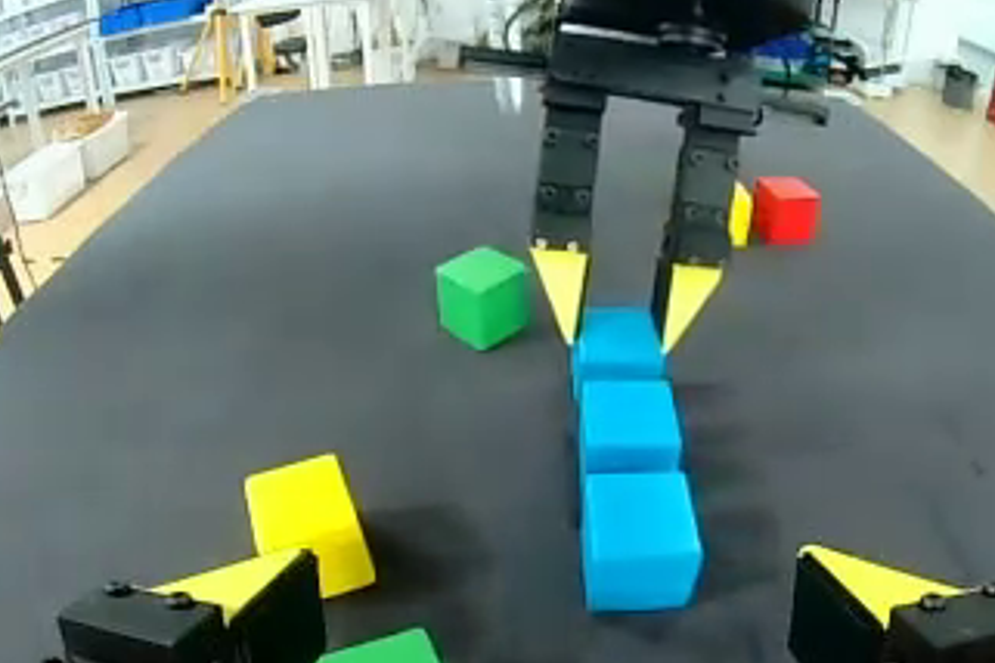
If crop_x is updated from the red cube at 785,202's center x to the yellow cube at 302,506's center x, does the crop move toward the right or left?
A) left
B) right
A
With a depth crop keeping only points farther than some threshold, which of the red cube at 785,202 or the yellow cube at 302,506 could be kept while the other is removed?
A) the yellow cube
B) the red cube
B
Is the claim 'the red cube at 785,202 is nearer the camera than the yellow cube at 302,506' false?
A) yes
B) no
A
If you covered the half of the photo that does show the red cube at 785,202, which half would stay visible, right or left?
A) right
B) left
B
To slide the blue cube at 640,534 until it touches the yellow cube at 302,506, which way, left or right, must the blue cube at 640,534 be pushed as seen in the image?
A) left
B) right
A
